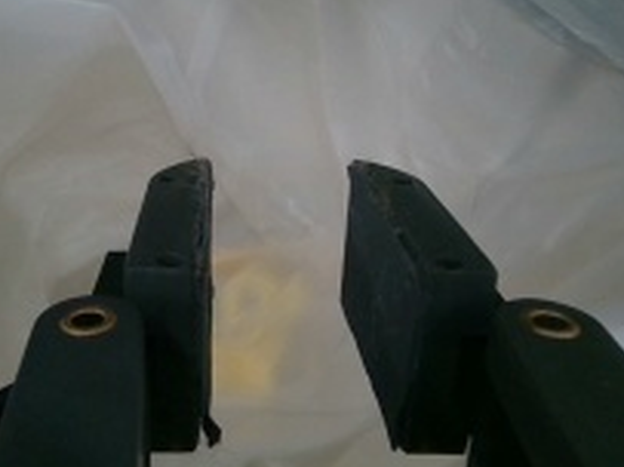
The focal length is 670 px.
The surface at x=321, y=72 is how far from the camera? (in centimeters)

Approximately 25.7 cm

Relative to the camera, is the surface at x=81, y=256 farther off than the surface at x=616, y=262?

Yes

How much distance separates the camera from the surface at x=490, y=66? (in centimeters)

Approximately 21.2 cm

If I drew a straight line from the surface at x=616, y=262 to the surface at x=490, y=66, how long would it be? (in centimeters)

Approximately 7.1 cm

How far does the surface at x=521, y=93 lie from the point of view of this shot? (in centimeters)

Approximately 20.9 cm

